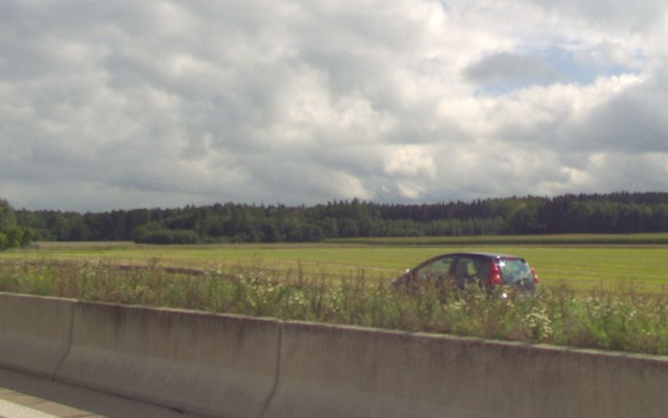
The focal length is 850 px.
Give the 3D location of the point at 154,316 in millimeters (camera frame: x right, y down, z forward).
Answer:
(-1618, 962, 7991)

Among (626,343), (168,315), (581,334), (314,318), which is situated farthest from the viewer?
(168,315)

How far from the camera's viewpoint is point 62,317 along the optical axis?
9314 mm

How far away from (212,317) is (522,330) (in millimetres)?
3027

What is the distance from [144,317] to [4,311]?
3038 mm

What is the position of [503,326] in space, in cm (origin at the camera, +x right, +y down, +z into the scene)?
(109, 73, 535)

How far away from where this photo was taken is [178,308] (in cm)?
853

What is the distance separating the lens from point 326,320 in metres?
6.90

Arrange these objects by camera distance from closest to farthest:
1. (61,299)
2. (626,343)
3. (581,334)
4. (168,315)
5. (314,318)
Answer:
(626,343) → (581,334) → (314,318) → (168,315) → (61,299)

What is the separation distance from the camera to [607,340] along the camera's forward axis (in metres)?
4.88

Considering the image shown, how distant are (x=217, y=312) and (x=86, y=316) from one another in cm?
177

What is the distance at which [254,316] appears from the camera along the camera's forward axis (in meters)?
7.18

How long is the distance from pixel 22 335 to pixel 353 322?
5.15 metres

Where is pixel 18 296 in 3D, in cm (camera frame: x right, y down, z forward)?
(-377, 103, 1066)

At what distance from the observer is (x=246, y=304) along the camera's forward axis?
7.73 metres

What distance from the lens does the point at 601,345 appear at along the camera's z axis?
485 cm

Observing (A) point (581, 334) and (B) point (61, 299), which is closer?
(A) point (581, 334)

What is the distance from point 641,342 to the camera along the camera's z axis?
4701 millimetres

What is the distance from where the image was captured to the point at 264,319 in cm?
712

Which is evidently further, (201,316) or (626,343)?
(201,316)

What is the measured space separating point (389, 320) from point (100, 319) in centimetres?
372

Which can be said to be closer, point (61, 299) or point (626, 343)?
point (626, 343)

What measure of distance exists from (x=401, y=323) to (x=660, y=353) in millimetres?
1928
